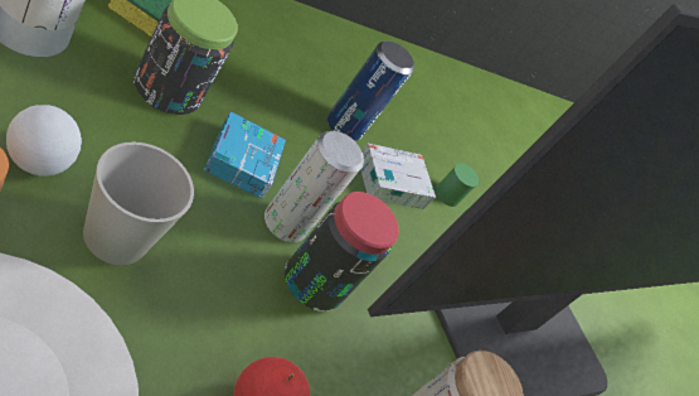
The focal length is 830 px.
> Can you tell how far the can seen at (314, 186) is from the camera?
approximately 83.4 cm
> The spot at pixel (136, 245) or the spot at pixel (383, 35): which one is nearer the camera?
the spot at pixel (136, 245)
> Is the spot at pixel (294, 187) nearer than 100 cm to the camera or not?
yes
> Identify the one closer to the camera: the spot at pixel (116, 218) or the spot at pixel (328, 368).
the spot at pixel (116, 218)
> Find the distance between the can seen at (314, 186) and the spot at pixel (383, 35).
approximately 49.2 cm
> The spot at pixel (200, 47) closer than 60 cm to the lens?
no
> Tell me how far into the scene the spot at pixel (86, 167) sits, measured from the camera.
approximately 82.6 cm
